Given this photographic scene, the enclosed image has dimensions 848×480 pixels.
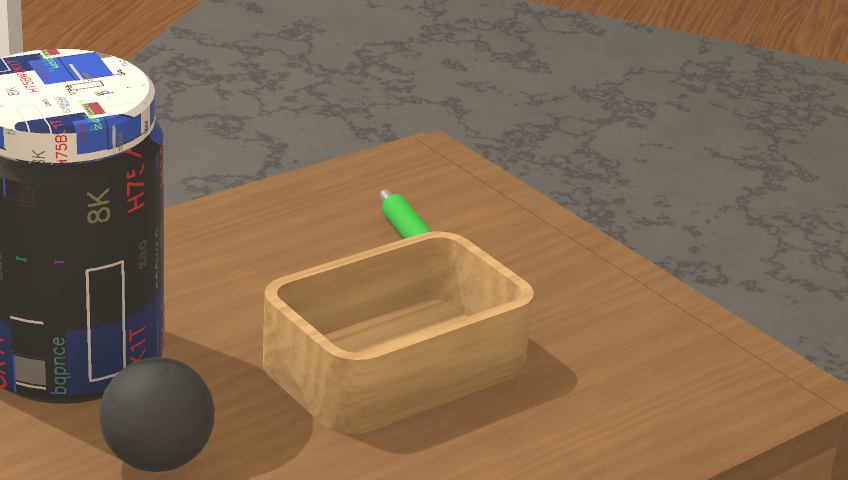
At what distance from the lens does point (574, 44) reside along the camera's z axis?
1.717 meters

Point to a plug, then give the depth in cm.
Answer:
[402,215], 78.6 cm

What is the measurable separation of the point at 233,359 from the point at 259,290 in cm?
5.2

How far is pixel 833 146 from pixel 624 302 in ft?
2.821

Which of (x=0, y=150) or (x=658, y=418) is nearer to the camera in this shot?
(x=0, y=150)

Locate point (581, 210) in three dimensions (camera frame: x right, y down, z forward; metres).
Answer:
(0.125, -0.023, 1.435)

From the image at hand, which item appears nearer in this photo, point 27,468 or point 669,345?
point 27,468

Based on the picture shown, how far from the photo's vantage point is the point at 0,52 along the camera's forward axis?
220.1 centimetres

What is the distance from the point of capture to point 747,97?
1.640m

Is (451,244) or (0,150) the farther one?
(451,244)

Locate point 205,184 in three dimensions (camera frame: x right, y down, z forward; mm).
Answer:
(-172, -44, 1430)

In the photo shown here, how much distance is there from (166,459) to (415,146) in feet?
0.942

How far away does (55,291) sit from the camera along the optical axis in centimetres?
63.6

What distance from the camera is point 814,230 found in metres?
1.433

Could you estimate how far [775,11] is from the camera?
3.435 metres

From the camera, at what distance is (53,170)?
0.616 meters

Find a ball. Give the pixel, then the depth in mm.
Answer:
(157, 414), 612 mm

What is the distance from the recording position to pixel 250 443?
0.654m

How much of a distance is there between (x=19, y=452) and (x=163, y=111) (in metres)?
0.917
